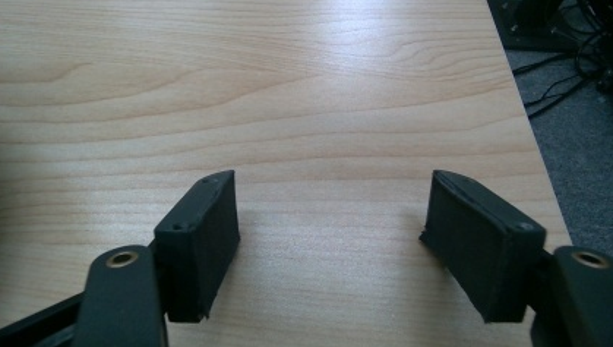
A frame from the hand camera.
**Question:** What's the 3D distance point column 381, row 164 to point column 559, row 62?
(1) 0.213 m
(2) 0.732 m
(3) 0.395 m
(4) 1.358 m
**Answer:** 4

**Question:** Distance between point column 438, row 252 and point column 129, row 183 please
(1) 0.059 m
(2) 0.110 m
**Answer:** 2

**Question:** Point column 129, row 183 or point column 559, row 62: which one is nearer the camera?
(1) point column 129, row 183
(2) point column 559, row 62
**Answer:** 1

**Question:** Is it point column 381, row 164 or point column 256, row 293 that's closer to the camera?
(1) point column 256, row 293
(2) point column 381, row 164
**Answer:** 1

**Question:** Which of point column 438, row 252 and point column 185, row 167 is the camera farther from?
(1) point column 185, row 167
(2) point column 438, row 252
**Answer:** 1

**Question:** If I'm looking through this camera, how far away is point column 599, row 295?
(1) 0.054 m
(2) 0.012 m
(3) 0.026 m
**Answer:** 1

**Question:** What is the distance between point column 256, row 293 and point column 185, row 167, measured point to point?
(1) 0.108 m
(2) 0.055 m
(3) 0.211 m
(4) 0.415 m
**Answer:** 2

